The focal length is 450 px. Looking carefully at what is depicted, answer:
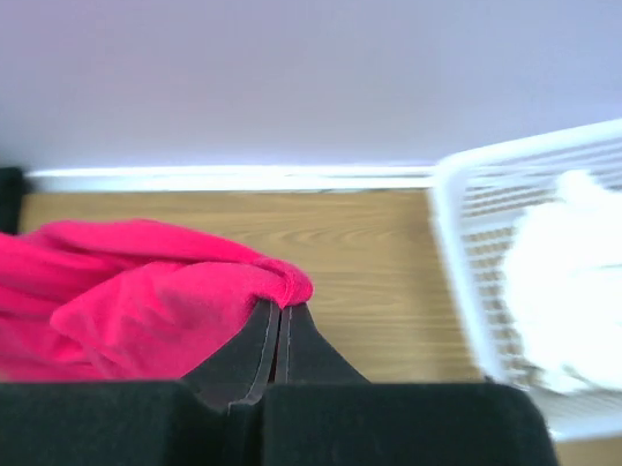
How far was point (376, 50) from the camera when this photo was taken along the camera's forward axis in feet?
1.372

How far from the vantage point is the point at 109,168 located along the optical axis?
0.633 metres

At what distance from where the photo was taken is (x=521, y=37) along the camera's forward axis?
39.5cm

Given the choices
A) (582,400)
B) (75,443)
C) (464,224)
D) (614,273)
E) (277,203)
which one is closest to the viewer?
(75,443)

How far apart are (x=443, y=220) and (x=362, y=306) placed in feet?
0.462

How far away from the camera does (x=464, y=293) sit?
391mm

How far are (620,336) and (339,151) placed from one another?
1.141 feet

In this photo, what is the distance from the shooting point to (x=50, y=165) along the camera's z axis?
0.641 meters

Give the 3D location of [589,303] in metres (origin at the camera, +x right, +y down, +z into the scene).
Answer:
(0.268, 0.069, 0.437)

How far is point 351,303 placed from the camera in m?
0.509

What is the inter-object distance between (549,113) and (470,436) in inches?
20.63

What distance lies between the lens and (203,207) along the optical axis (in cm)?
58.8

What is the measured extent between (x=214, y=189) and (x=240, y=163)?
1.95 inches

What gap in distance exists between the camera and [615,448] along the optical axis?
418mm

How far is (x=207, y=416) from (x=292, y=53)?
0.429 meters

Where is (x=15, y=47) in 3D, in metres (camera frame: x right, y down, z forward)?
(-0.294, -0.184, 0.443)

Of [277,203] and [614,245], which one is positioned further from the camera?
[277,203]

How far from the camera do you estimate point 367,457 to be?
1.19 inches

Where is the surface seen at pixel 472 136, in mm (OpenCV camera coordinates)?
(183, -109, 519)

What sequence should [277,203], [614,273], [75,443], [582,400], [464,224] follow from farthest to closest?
[277,203], [464,224], [614,273], [582,400], [75,443]

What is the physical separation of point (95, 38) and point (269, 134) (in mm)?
204

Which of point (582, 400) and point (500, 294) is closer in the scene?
point (582, 400)

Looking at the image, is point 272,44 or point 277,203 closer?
point 272,44
